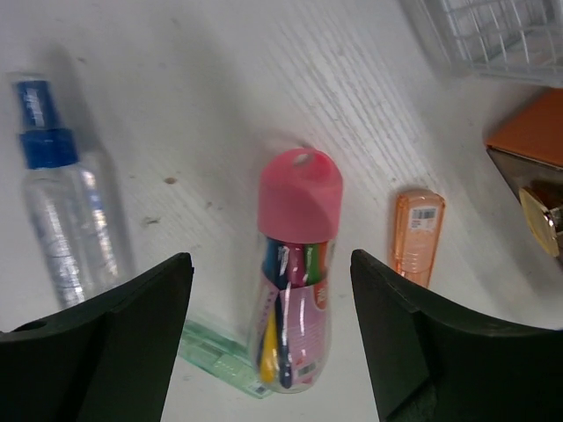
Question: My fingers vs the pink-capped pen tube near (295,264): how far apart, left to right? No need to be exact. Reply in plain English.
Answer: Should be 0.01 m to the right.

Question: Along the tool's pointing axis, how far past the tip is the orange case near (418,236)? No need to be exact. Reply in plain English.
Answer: 0.04 m forward.

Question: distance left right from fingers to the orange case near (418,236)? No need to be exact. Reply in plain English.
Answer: 0.08 m to the right or so.

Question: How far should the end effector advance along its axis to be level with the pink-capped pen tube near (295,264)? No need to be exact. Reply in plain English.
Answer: Close to 0.01 m.

